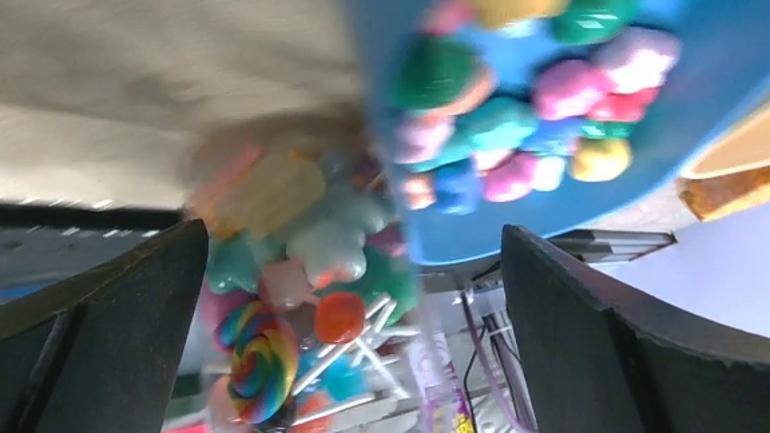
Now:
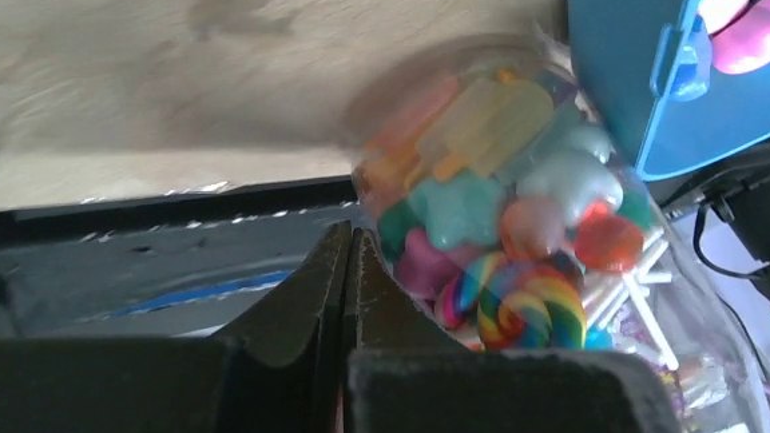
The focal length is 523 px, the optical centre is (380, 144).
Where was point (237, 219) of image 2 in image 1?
[112, 231]
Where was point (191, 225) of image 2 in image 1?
[70, 230]
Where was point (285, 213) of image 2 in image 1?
[153, 232]
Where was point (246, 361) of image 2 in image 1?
on the gripper
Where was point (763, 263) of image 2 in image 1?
hidden
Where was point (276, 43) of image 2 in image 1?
[181, 113]
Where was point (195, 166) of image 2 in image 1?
[88, 185]
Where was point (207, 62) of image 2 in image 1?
[125, 117]
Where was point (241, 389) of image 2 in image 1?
on the gripper
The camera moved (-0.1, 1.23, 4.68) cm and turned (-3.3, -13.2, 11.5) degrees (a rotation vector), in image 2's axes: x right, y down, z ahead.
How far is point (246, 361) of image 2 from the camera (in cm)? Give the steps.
Same point in image 1: it moves with the camera, so can't triangulate
Estimated depth ≈ 3.8 cm
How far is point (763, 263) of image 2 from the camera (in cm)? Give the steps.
Same point in image 1: hidden, so can't triangulate
Estimated depth ≈ 41.3 cm
